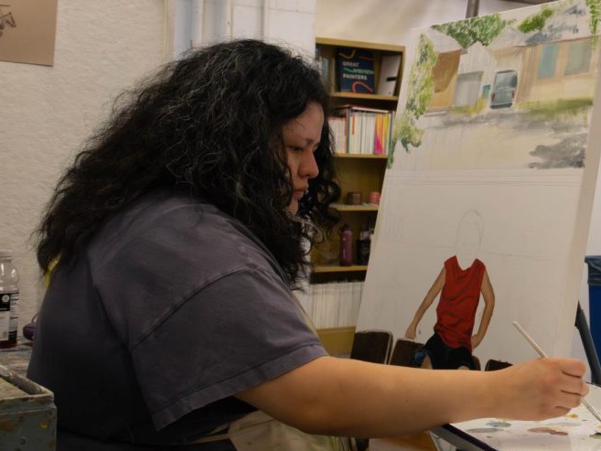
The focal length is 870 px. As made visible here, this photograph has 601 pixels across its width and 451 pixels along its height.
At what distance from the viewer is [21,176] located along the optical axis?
2367mm

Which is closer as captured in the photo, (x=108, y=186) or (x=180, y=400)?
(x=180, y=400)

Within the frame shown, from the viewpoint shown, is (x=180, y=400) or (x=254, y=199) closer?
(x=180, y=400)

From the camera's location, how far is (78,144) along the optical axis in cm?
244

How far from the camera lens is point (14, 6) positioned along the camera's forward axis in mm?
2318

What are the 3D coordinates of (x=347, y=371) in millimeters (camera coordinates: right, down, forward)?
(58, 180, 1087)

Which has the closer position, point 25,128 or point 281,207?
point 281,207

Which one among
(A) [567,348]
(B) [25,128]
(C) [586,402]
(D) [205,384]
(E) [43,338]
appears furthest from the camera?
(B) [25,128]

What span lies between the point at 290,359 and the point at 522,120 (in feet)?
3.72

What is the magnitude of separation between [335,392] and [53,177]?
1.55 meters

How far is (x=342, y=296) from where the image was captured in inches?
224

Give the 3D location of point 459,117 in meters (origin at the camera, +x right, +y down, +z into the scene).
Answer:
(0.40, -0.27, 2.18)

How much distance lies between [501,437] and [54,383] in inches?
25.3

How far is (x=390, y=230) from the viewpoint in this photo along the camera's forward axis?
2.33 m

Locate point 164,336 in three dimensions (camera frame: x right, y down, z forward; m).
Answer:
(-0.16, 0.13, 1.07)

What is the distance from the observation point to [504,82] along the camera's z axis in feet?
6.79

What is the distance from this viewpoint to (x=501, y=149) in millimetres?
2015

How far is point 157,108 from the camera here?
134 cm

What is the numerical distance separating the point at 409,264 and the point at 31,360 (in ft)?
3.78

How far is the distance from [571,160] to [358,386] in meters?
0.94

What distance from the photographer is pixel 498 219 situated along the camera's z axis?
1.97 metres

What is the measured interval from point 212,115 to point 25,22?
4.17 feet

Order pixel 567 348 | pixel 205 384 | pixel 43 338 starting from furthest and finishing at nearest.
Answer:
pixel 567 348 > pixel 43 338 > pixel 205 384
